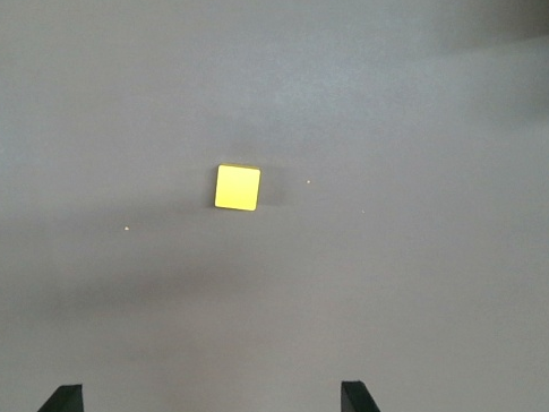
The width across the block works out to 2.0 inches.
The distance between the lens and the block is 20.5 inches.
